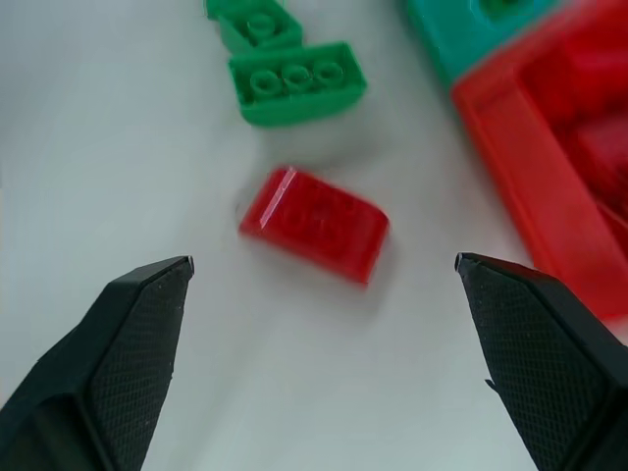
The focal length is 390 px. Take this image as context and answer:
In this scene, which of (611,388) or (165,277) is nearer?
(611,388)

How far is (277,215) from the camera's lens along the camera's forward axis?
0.545ft

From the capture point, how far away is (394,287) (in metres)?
0.172

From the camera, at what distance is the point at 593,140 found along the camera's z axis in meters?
0.164

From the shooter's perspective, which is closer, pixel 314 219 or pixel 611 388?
pixel 611 388

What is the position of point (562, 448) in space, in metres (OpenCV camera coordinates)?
(0.042, 0.035, 0.063)

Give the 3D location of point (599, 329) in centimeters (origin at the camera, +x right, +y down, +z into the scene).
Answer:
(4.9, 1.6, 6.4)

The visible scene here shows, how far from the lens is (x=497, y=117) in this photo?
17.5 centimetres

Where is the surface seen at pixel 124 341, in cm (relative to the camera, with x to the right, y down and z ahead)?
(-3.1, 1.8, 6.5)

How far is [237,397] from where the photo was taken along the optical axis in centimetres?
14.8

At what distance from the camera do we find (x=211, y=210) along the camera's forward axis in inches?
7.22

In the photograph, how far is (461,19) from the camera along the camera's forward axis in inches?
7.18

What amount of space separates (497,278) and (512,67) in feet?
0.418

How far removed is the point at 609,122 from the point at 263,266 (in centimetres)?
16.4

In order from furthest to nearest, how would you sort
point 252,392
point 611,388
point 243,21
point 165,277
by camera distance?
point 243,21 → point 252,392 → point 165,277 → point 611,388

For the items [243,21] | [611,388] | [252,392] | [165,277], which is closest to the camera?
[611,388]

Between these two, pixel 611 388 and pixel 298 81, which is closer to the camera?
pixel 611 388

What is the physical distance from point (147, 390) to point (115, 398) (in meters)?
0.012

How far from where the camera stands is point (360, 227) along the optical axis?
167 mm

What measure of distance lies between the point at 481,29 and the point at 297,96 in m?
0.089

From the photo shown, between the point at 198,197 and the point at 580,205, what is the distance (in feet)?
0.544

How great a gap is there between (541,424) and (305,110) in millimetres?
157

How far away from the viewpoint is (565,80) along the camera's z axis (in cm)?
15.9
